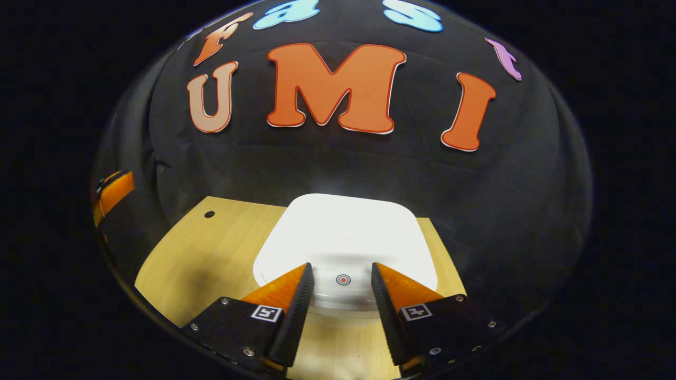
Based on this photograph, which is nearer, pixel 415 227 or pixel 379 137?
pixel 415 227

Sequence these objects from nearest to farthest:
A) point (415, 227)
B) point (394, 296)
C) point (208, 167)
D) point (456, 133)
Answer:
point (394, 296), point (415, 227), point (456, 133), point (208, 167)

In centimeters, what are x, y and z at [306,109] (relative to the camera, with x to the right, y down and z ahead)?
(-8.2, -23.9, 36.5)

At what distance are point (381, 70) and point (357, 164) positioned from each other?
0.301m

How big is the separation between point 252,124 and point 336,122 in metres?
0.249

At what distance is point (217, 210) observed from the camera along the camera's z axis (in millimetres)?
616

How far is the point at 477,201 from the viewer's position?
51.0cm

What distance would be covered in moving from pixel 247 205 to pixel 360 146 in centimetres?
56.0

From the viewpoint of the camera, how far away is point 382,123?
371 millimetres

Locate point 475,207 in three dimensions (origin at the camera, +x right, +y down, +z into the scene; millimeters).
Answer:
(559, 60, 528)

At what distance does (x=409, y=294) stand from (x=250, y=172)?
2.001 ft

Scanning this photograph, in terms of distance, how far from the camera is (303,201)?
0.259m

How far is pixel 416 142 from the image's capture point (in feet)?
1.332

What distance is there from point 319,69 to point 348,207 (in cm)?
35.6

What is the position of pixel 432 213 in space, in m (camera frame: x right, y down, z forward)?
(0.374, 0.087, 0.599)

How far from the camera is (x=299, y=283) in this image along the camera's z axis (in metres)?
0.107

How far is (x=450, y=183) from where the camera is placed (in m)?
0.488

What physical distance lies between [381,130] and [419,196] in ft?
0.981

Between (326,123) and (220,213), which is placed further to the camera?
(220,213)

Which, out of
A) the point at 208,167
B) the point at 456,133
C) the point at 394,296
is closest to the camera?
the point at 394,296

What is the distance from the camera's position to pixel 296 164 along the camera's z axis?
49.2cm

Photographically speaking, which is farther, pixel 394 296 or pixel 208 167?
pixel 208 167

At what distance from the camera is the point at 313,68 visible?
0.283 m
